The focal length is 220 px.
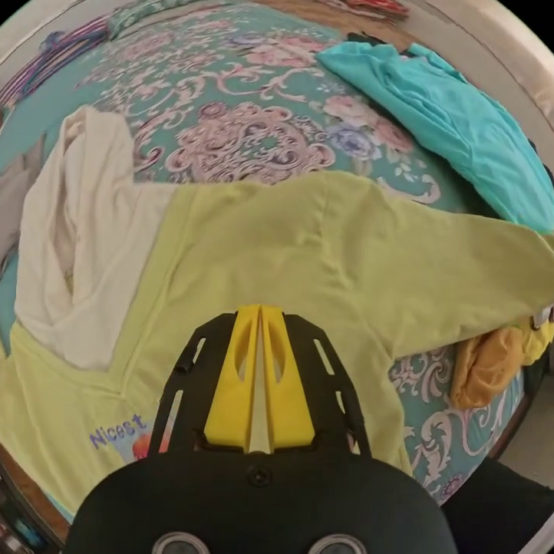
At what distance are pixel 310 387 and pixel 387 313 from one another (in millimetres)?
188

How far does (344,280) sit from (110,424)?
12.54 inches

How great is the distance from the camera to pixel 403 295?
0.234 metres

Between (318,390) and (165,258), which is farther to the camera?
(165,258)

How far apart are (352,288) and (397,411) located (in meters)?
0.158

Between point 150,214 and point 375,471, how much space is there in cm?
27.8

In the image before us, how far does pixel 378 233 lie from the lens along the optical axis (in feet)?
0.793

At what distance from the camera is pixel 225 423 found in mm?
58

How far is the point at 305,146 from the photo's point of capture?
0.925ft

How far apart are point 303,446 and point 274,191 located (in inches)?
9.47

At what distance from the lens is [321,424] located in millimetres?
59

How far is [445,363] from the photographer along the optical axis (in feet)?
0.779

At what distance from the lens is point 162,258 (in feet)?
0.696

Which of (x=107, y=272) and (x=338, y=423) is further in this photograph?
(x=107, y=272)

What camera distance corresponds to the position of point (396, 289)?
0.234 metres

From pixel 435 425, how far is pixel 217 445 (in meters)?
0.337

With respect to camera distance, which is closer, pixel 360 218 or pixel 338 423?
pixel 338 423

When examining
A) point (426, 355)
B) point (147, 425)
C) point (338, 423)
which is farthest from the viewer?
point (426, 355)

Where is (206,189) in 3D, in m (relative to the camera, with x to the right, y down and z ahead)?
(-0.080, -0.104, 0.235)

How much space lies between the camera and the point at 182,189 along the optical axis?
0.232 metres

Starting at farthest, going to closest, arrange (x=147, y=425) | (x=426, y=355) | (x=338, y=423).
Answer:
(x=426, y=355) > (x=147, y=425) > (x=338, y=423)

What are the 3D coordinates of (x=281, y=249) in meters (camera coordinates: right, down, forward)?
(0.005, -0.028, 0.222)

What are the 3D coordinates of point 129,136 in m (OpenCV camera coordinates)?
(-0.220, -0.228, 0.251)
